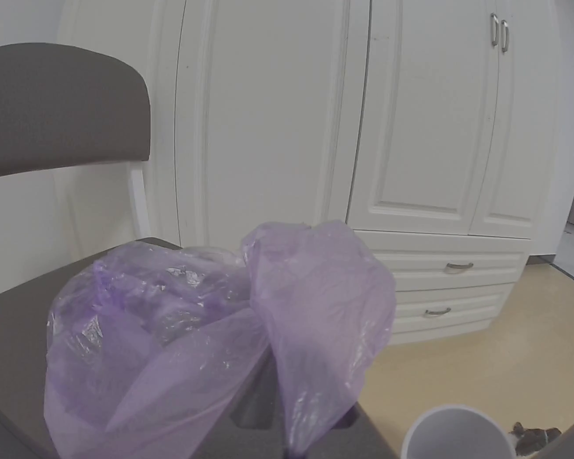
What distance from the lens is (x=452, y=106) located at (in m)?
0.430

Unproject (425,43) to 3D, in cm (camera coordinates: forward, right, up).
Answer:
(37.3, 31.7, 42.7)

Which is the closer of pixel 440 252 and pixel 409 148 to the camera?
pixel 409 148

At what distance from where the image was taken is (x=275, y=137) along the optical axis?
0.454m

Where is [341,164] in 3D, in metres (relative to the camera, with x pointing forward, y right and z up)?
(0.478, 0.119, 0.143)

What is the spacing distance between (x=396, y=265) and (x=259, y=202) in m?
0.400

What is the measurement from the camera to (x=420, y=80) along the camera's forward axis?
1.341 feet

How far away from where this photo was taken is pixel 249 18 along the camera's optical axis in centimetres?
35.5

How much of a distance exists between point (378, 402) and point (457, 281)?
446 millimetres

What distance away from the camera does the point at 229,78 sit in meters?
0.404

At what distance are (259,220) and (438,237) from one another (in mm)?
481

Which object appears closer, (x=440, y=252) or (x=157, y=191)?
(x=157, y=191)

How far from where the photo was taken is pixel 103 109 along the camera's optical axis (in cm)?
29.6

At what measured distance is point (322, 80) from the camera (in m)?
0.411

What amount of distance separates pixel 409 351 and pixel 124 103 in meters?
1.057

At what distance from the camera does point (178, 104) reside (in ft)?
1.370

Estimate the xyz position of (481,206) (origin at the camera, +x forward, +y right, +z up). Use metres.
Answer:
(0.530, 0.565, 0.063)

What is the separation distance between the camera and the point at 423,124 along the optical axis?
447mm

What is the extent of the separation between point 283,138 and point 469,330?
1.019 meters

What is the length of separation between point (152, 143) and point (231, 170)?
193 millimetres
